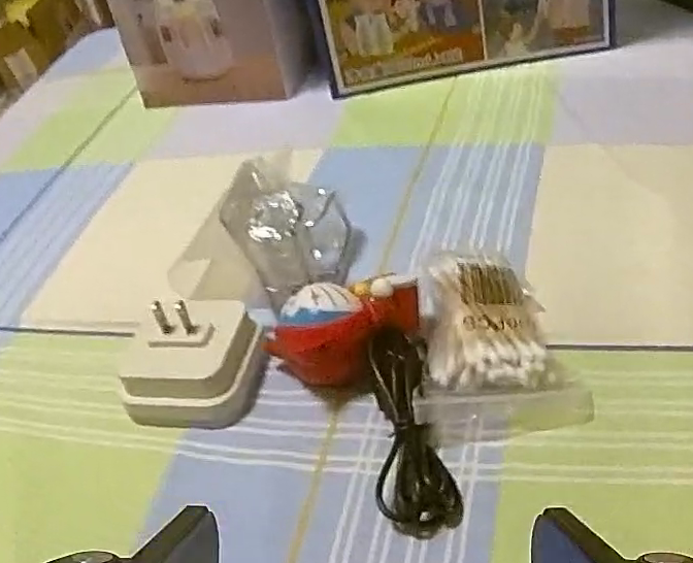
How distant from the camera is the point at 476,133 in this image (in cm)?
50.6

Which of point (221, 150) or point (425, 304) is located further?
point (221, 150)

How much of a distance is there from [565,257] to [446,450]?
5.35 inches

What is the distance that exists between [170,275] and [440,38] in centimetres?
27.6

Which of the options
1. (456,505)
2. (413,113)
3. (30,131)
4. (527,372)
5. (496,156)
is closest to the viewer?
(456,505)

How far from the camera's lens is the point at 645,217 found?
408 mm

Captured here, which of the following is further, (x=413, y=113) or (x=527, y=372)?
(x=413, y=113)

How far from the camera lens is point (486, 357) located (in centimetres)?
32.2

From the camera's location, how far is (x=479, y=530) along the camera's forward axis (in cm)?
28.6

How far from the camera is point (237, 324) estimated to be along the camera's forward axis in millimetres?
368

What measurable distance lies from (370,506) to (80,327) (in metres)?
0.22

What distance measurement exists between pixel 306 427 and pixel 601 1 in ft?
1.32

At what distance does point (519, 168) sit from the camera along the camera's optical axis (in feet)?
1.53

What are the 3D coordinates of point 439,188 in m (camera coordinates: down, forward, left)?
(-0.057, 0.465, -0.056)

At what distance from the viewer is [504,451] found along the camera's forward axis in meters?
0.31

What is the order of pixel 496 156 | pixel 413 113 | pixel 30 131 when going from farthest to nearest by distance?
1. pixel 30 131
2. pixel 413 113
3. pixel 496 156

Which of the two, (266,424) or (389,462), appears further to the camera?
(266,424)

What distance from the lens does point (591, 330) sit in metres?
0.35

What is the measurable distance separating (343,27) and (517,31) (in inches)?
5.10

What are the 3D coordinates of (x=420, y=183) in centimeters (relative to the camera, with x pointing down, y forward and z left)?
(-6.0, 47.2, -4.5)

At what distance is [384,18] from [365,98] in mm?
64

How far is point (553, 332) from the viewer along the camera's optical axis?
358 millimetres

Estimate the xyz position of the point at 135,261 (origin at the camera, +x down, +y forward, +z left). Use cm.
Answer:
(-1.3, 47.0, 13.1)
